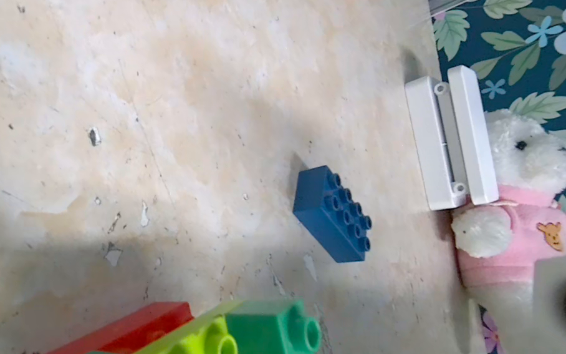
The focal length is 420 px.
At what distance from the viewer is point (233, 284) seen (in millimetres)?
218

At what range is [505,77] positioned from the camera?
0.799 meters

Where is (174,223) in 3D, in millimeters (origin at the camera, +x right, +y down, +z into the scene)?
(-50, 20, 189)

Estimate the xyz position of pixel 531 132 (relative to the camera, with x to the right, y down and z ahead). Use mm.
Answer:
(273, -46, 621)

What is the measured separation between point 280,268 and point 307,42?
182 mm

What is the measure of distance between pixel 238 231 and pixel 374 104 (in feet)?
0.929

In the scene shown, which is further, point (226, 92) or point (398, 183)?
point (398, 183)

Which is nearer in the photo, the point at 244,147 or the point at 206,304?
the point at 206,304

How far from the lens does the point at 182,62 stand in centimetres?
21.9

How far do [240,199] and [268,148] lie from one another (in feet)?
0.157

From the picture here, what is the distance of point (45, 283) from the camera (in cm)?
12.7

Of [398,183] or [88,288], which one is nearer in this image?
[88,288]

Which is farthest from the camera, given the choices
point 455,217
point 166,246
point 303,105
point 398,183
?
point 455,217

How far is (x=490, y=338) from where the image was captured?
697 millimetres

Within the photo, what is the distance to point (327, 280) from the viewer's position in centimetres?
31.1

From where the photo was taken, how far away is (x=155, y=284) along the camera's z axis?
171 mm

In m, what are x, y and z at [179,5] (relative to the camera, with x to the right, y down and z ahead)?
(-0.056, -0.087, 0.227)

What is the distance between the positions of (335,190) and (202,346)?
7.52 inches

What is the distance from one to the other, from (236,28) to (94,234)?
0.559ft

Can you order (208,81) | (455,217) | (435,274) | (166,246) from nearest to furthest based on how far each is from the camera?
(166,246), (208,81), (435,274), (455,217)

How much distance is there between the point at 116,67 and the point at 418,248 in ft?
1.299

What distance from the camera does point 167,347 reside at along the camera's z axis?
0.110 metres

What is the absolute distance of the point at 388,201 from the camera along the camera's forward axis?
17.67 inches
